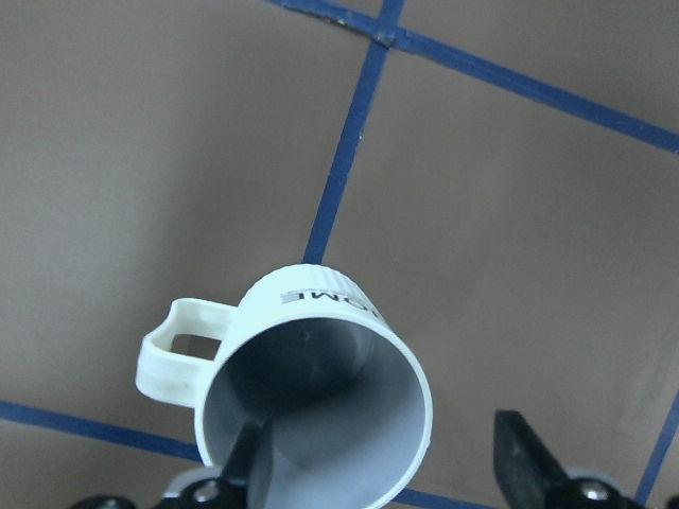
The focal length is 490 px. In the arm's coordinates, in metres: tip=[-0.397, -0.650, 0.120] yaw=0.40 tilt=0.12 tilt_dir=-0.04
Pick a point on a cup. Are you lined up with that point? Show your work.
Cup: at (310, 365)
Going straight down, the gripper lands at: (341, 327)
Gap right in the image ≈ -0.017 m
Gap up in the image ≈ -0.021 m
Image right, in the arm's axes = (cos(yaw), sin(yaw)) = (cos(0.40), sin(0.40)) = (0.921, 0.389)
Image up, in the arm's axes = (-sin(yaw), cos(yaw)) = (-0.389, 0.921)
Move = gap right * image right + gap up * image up = -0.017 * (0.921, 0.389) + (-0.021) * (-0.389, 0.921) = (-0.007, -0.026) m
New position = tip + move = (-0.397, -0.650) + (-0.007, -0.026) = (-0.404, -0.676) m
Length of the move = sqrt((-0.007)^2 + (-0.026)^2) = 0.027 m
Lined up (within 0.02 m)? 0.027 >= 0.02, so no
